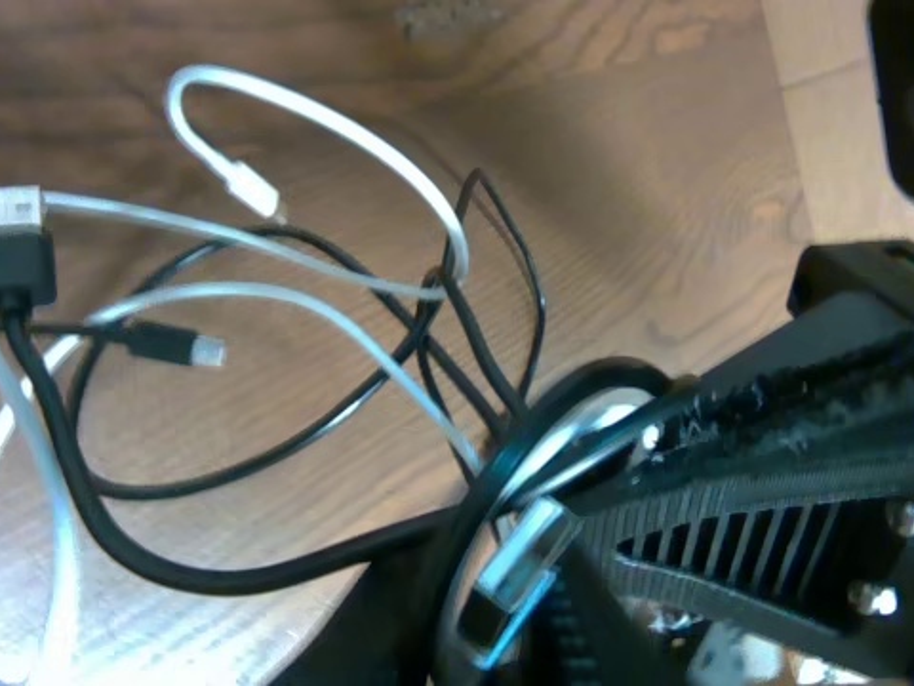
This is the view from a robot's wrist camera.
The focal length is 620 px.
[INFO] planar fingertip move to the plug at (4, 286) (centimetres): 9.9 left, then 2.7 up
[INFO] end effector approach offset of the plug at (4, 286) (centimetres): 4.9
